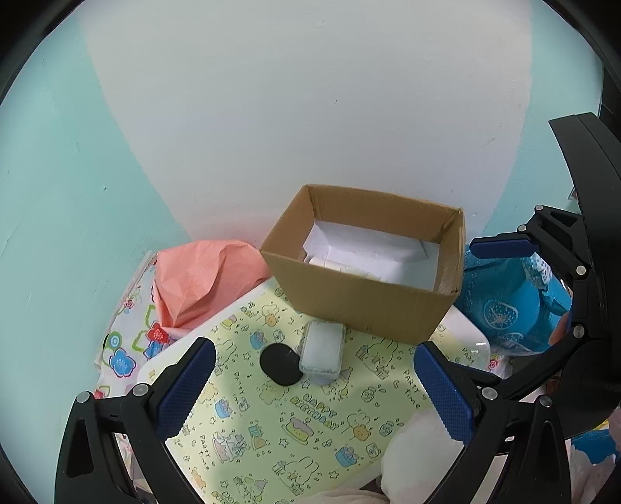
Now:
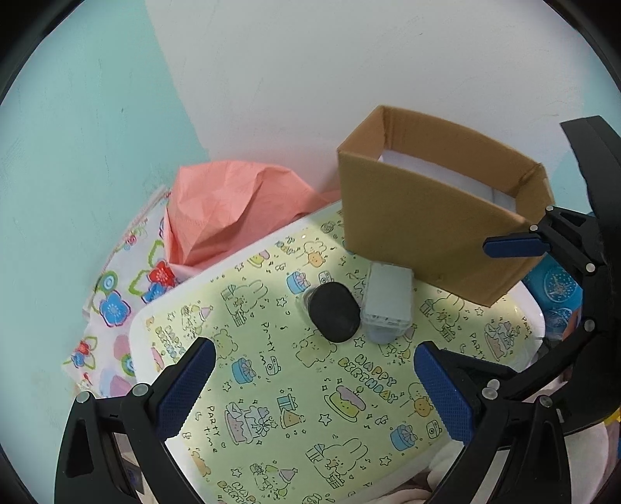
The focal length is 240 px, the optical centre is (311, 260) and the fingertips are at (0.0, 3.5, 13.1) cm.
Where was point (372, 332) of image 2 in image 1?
[313, 377]
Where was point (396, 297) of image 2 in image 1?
[327, 350]
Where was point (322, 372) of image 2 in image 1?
[279, 408]
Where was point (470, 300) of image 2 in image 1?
[404, 342]
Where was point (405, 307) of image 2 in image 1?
[335, 357]
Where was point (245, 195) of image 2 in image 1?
[213, 270]
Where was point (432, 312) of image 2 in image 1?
[367, 356]
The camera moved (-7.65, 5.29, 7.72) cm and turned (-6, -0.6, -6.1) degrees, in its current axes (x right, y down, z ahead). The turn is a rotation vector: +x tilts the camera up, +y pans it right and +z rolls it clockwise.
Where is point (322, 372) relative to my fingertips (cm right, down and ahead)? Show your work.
In image 1: (279, 408)
Lens distortion: too large to triangulate
Depth ≈ 24.5 cm
Right of the camera ≈ 1.2 cm
Down from the camera ≈ 12.4 cm
From the fingertips = (right, down, depth) - fingertips = (1.2, 12.4, 24.5) - (0.0, 3.5, 13.1) = (1.2, 8.9, 11.4) cm
Between the fingers? no
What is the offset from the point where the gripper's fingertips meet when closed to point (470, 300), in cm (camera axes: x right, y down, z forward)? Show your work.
In image 1: (404, 342)
Lens distortion: too large to triangulate
Depth ≈ 25.4 cm
Right of the camera ≈ 20.4 cm
Down from the camera ≈ 5.1 cm
From the fingertips = (right, down, depth) - fingertips = (20.4, 5.1, 25.4) - (0.0, 3.5, 13.1) = (20.4, 1.6, 12.3) cm
Between the fingers? no
